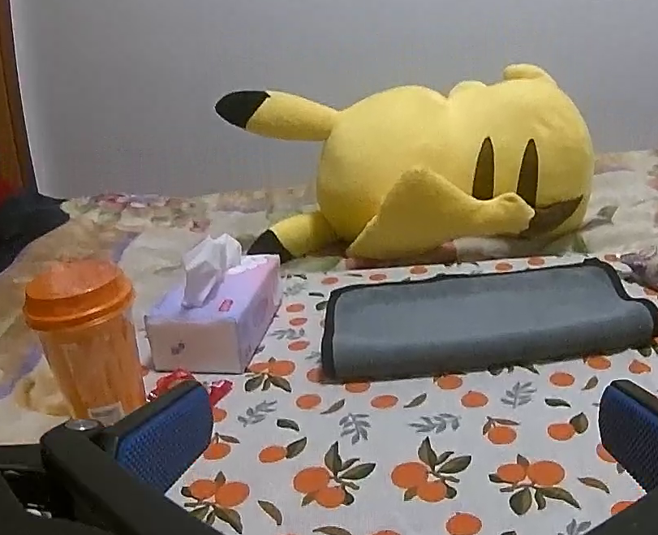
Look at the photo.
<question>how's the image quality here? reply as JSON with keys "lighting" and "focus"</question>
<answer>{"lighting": "dim indoor", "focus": "slightly soft"}</answer>
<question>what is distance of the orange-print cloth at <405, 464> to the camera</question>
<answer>Around 0.388 m.</answer>
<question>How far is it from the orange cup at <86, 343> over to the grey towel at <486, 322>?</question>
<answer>Somewhere around 0.337 m.</answer>
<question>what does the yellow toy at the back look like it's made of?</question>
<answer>soft plush fabric</answer>
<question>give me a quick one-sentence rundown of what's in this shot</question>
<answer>A yellow Pikachu plush lies on its side behind a folded grey cloth, a tissue box and an orange lidded cup, with a fruit-print cloth underneath and gripper fingers at the lower edges.</answer>
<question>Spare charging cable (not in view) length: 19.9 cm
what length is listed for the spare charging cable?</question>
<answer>The spare charging cable is listed as 19.9 cm long.</answer>
